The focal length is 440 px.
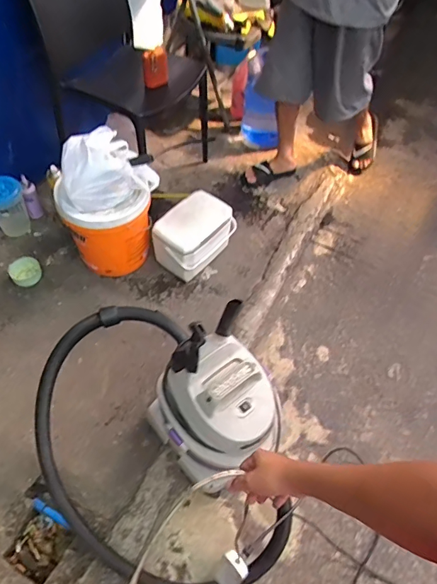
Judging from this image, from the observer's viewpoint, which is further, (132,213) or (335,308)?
(335,308)

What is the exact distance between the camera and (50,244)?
1.788m

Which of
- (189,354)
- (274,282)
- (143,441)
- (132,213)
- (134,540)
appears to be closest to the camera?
(189,354)

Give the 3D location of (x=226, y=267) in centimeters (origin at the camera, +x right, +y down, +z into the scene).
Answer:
(3.0, -9.4, 169.7)

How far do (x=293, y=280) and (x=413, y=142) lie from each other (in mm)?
1198

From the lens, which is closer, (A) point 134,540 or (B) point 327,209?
(A) point 134,540

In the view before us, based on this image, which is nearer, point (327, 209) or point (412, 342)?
point (412, 342)

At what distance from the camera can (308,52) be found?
147.3cm

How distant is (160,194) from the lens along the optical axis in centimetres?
180.0

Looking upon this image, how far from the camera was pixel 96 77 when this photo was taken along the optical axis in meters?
1.594

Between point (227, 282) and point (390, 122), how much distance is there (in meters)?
1.261

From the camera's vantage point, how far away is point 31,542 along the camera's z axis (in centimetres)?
118.2

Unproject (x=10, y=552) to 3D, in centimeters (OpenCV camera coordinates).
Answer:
(-54.4, 68.1, 114.7)

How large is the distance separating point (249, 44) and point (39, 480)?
1859 millimetres

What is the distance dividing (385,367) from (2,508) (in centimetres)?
125.1

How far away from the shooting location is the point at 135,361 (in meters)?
1.440

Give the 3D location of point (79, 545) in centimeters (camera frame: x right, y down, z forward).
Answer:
(-36.7, 67.0, 116.0)

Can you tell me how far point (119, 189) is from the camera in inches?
53.96

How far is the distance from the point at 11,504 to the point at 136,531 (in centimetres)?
35.8

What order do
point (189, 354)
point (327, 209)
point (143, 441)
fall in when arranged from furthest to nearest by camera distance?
1. point (327, 209)
2. point (143, 441)
3. point (189, 354)

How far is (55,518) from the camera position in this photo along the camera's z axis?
1.178 m

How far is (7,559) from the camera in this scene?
44.84 inches

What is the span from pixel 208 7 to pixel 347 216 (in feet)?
3.368
